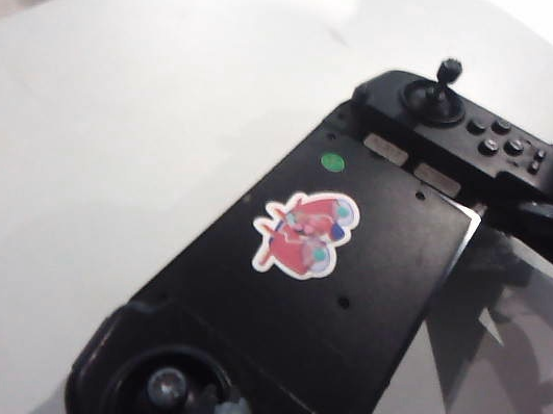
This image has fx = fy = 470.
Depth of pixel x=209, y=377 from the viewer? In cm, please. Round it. 13 cm.
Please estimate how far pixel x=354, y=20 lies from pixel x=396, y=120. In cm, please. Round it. 13 cm.
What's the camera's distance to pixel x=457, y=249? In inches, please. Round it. 8 in.
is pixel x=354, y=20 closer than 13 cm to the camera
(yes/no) No.
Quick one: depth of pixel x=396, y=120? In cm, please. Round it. 22 cm.
